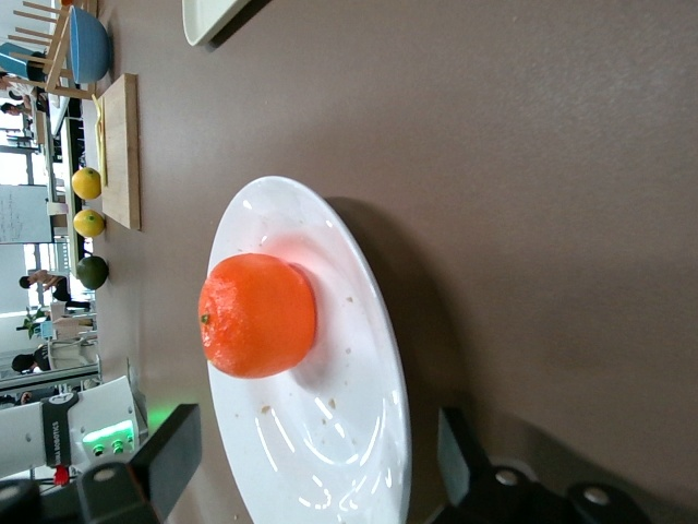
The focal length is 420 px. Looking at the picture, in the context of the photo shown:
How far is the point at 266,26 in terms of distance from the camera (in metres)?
0.293

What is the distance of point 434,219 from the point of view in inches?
7.18

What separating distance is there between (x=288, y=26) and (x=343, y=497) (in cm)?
28.3

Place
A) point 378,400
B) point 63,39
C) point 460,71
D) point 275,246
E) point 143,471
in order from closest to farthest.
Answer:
point 143,471 → point 460,71 → point 378,400 → point 275,246 → point 63,39

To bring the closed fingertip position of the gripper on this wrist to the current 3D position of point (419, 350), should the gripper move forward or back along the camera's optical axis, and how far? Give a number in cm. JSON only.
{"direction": "forward", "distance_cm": 3.1}

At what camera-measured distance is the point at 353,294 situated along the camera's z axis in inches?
8.49

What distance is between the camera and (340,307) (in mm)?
230

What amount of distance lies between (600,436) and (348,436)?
13.3cm

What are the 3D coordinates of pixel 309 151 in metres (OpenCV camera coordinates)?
(-0.026, -0.069, 0.260)

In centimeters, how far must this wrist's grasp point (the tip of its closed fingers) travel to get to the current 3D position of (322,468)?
10.7

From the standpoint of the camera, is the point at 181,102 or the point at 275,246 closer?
the point at 275,246

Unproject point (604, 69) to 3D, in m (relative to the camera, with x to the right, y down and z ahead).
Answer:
(0.076, -0.058, 0.125)

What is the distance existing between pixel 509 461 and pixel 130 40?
779 millimetres

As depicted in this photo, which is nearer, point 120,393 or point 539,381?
point 539,381

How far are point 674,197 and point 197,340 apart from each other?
45.2 cm

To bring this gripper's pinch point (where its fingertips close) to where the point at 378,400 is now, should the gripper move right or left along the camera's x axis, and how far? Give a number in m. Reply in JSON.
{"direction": "right", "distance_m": 0.024}

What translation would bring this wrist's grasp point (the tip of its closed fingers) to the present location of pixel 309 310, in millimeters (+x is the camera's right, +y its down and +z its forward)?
(-13, -33, 78)

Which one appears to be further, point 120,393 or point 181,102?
point 120,393

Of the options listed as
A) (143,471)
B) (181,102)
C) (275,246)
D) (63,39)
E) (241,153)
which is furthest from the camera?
(63,39)

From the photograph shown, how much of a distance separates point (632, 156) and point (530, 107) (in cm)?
3.8

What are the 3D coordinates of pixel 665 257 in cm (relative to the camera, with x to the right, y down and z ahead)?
(8.7, -0.2, 11.6)

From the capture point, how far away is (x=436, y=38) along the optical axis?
175 mm

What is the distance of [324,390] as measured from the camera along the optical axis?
25.0 centimetres

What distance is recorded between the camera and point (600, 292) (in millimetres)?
130

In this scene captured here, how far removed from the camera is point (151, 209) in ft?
2.021

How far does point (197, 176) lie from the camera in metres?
0.431

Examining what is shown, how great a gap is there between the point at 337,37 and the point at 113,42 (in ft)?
2.513
